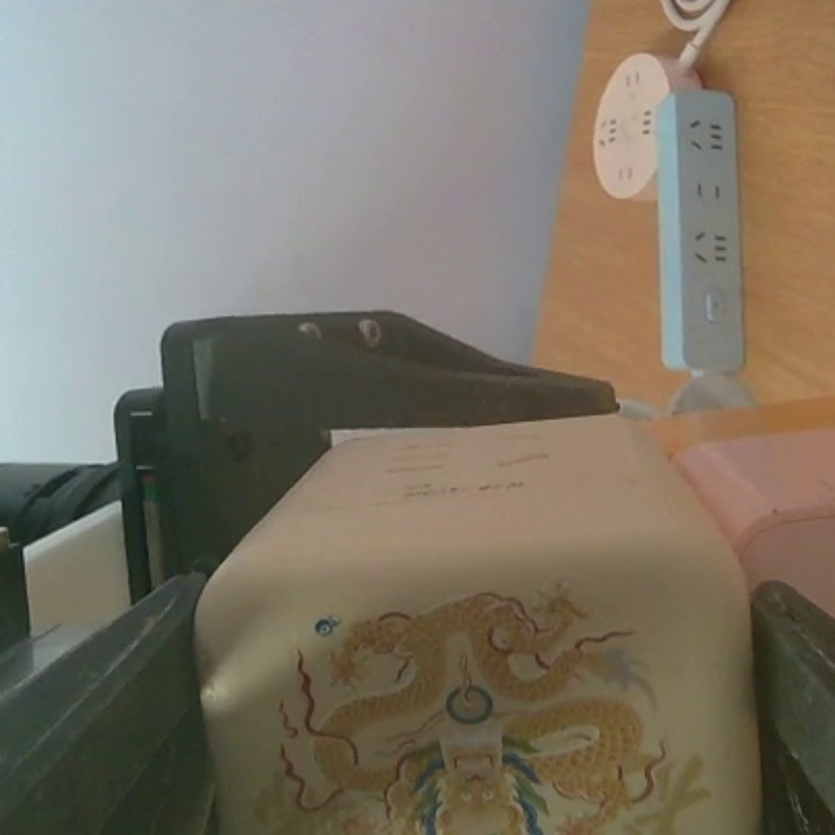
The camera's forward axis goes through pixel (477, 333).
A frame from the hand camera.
Operator: From the gripper camera's point of view, where exactly is the white power strip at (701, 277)? Please answer with x, y, z in inches using the axes x right, y down, z forward.
Robot: (5.3, -1.3, 19.2)
